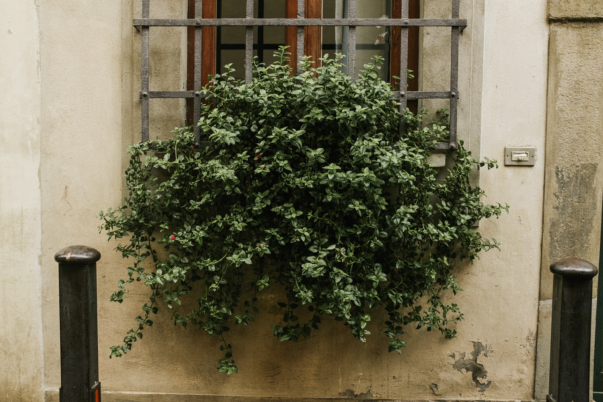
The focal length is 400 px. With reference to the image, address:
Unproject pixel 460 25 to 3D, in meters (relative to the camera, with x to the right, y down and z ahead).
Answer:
(0.99, -1.10, 2.51)

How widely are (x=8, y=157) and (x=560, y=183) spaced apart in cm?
381

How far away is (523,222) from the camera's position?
2.74 m

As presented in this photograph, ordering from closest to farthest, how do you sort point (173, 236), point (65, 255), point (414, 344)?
point (65, 255), point (173, 236), point (414, 344)

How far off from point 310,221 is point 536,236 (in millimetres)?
1603

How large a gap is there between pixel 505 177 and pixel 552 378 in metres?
1.26

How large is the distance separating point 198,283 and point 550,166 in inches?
99.5

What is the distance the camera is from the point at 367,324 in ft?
9.10

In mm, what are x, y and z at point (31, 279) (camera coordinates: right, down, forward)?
(-1918, 559, 2838)

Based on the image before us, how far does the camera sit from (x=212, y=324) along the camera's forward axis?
8.32ft

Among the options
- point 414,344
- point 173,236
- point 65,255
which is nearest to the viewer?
point 65,255

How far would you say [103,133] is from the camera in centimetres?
279

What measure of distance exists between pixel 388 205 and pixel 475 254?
2.53 ft

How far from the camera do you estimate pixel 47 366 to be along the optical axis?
2877mm

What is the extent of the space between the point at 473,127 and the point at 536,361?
1670mm

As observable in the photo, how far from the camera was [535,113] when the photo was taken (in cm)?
270

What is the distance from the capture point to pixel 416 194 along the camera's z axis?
247 cm

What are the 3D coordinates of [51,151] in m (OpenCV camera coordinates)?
(-1.76, -0.35, 2.81)

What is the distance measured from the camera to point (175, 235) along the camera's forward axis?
2.48 meters

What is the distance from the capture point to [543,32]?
2674 mm

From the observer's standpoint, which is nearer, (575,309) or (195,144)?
(575,309)

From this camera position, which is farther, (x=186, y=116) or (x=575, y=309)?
(x=186, y=116)
